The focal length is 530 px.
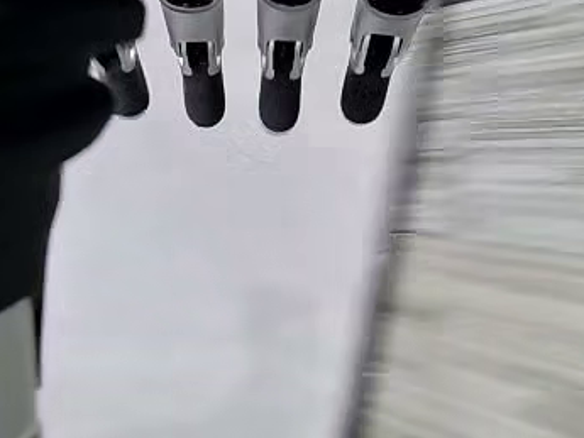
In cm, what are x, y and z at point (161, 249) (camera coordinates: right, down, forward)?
(-12.9, 3.0, 51.7)

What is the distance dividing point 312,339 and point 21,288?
2.123ft

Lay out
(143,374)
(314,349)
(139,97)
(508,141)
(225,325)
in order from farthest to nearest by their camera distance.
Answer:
(508,141)
(314,349)
(225,325)
(143,374)
(139,97)

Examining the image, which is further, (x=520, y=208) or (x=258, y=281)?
(x=520, y=208)

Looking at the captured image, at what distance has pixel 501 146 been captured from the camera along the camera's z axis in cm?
79.8

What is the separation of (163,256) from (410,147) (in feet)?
1.506

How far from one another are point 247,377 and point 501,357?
327mm

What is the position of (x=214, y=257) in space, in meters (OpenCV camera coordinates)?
(-0.085, 0.042, 0.567)

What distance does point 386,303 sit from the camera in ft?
2.656

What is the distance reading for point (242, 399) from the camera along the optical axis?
24.12 inches

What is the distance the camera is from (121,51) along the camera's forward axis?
139 millimetres

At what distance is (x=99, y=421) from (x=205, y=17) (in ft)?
1.462

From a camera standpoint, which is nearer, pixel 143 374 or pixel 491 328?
pixel 143 374

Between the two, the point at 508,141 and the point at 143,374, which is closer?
the point at 143,374

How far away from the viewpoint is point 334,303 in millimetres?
718

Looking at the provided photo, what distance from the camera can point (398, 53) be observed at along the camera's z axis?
0.517ft

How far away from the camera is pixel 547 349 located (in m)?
0.666

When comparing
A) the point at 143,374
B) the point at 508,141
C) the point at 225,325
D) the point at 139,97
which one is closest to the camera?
the point at 139,97

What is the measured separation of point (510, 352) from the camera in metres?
0.693

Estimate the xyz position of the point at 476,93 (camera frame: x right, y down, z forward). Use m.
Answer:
(0.284, -0.194, 0.856)

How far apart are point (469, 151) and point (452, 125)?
58 mm

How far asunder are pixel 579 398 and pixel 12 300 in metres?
0.694

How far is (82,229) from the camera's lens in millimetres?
457
